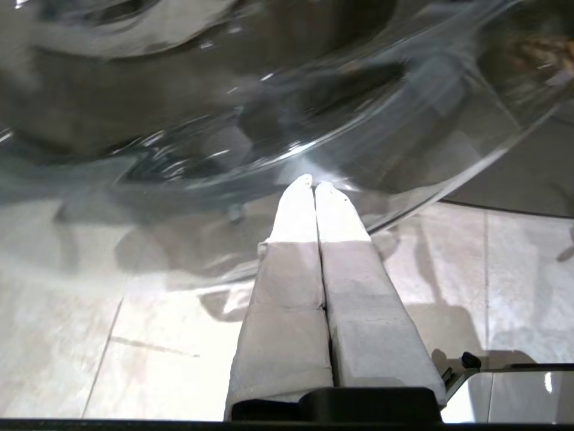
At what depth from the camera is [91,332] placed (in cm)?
66.6

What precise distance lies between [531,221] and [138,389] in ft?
2.589

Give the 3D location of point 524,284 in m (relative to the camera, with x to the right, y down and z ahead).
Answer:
(0.439, 0.127, 0.726)

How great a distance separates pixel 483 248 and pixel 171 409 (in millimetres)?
629

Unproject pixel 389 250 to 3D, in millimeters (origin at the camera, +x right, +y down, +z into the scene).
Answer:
(193, 65, 745)

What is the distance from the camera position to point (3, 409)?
1.988 ft

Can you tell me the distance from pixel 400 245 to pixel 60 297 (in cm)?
63.6

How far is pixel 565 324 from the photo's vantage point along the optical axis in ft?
2.300

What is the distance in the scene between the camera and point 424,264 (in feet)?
2.412

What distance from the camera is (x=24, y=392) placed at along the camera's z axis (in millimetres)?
617

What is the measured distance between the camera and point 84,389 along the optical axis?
2.048ft

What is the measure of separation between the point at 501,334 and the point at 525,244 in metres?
0.185

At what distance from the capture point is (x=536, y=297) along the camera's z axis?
0.718 meters

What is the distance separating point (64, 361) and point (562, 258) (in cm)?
92.1

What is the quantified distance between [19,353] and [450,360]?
73.6 cm

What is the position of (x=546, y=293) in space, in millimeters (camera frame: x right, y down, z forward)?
(475, 143, 721)

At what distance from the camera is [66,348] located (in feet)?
2.142

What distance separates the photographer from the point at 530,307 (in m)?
0.710
